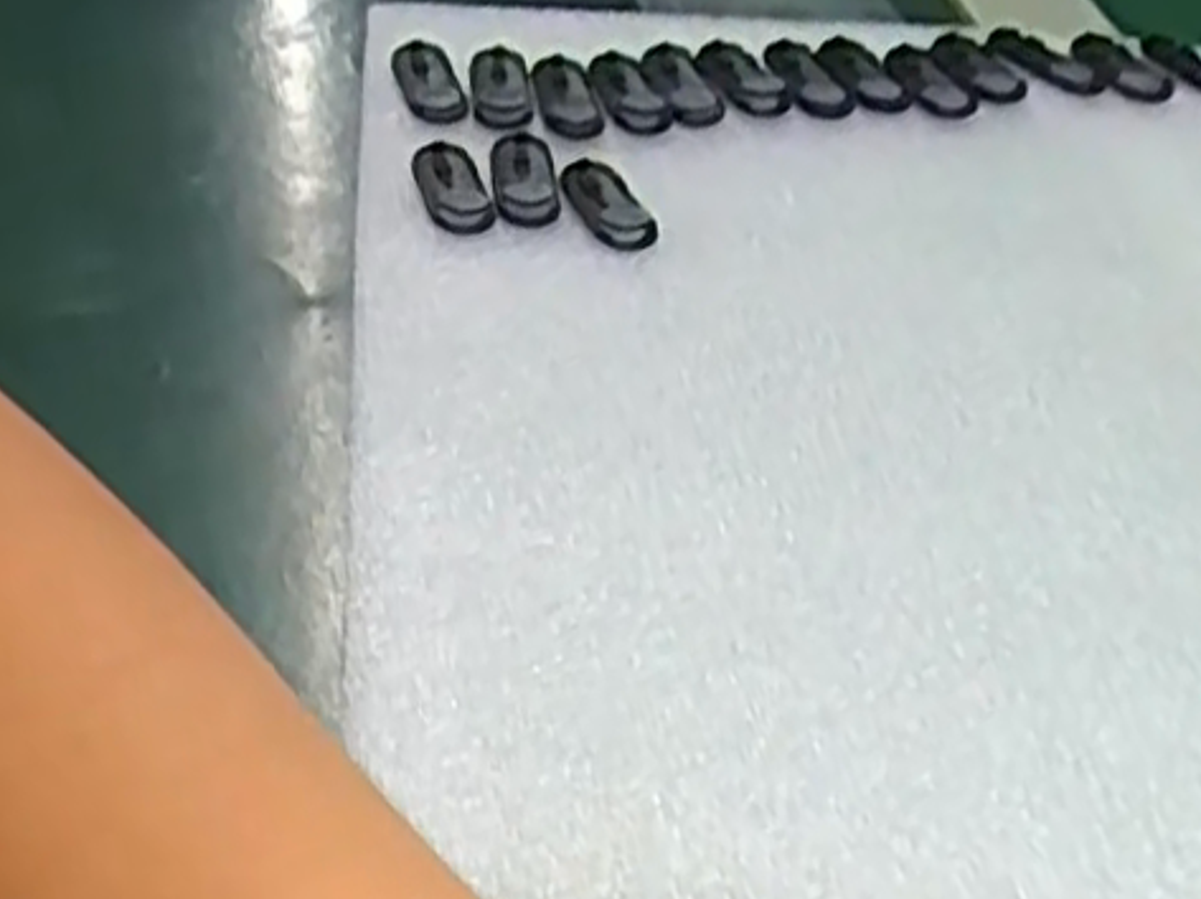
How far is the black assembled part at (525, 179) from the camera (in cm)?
33.4
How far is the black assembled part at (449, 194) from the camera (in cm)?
32.8
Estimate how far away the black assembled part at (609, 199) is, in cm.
32.6
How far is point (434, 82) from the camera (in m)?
0.353
